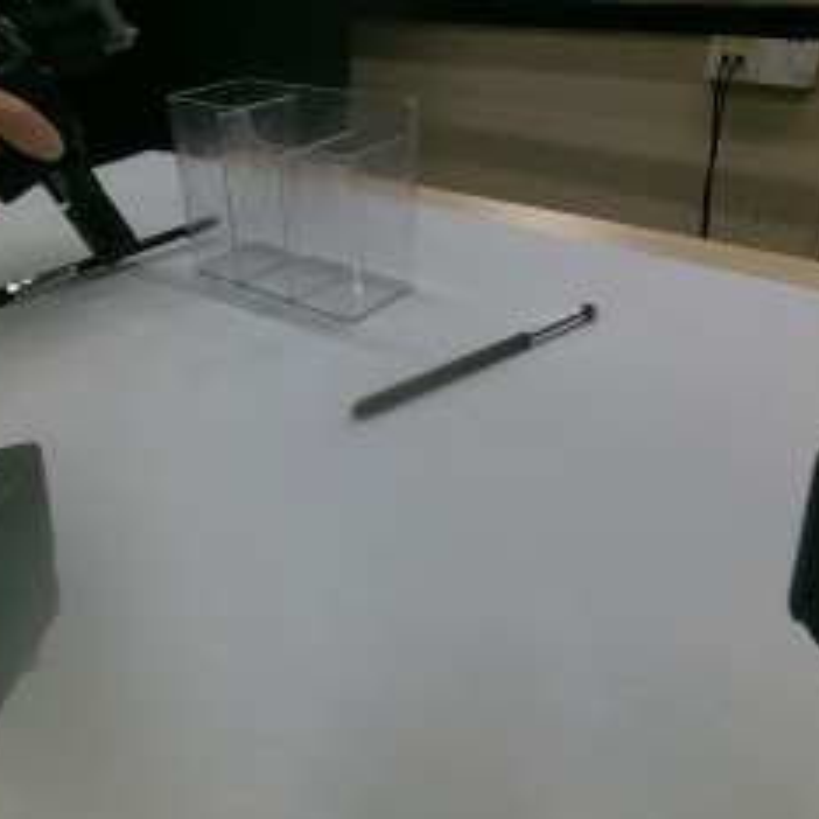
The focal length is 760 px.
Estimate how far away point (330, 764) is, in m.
0.188
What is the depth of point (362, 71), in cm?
170.0
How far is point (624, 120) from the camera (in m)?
1.438
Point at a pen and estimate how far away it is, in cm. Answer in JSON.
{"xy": [47, 274], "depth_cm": 44.5}
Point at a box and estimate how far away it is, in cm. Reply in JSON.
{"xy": [299, 194], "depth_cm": 37.1}
